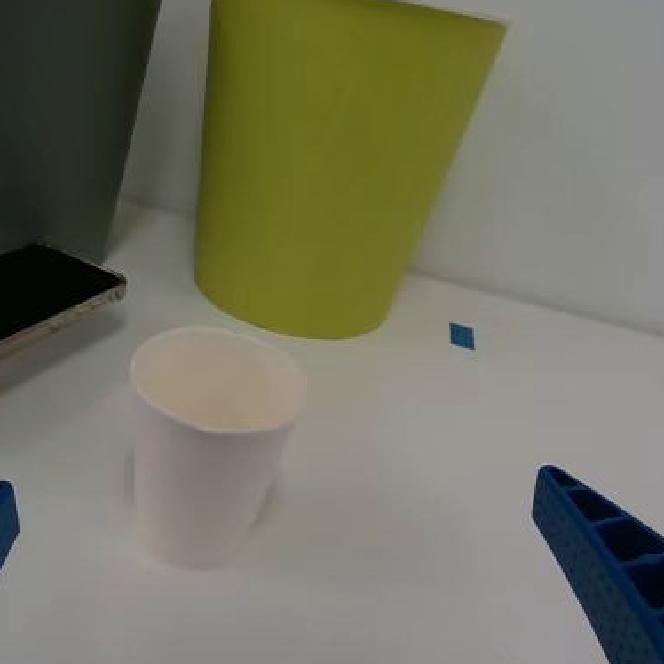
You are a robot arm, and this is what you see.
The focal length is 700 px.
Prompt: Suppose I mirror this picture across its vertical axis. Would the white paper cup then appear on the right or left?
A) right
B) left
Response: A)

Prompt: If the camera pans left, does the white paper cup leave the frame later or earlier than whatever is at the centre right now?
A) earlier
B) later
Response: B)

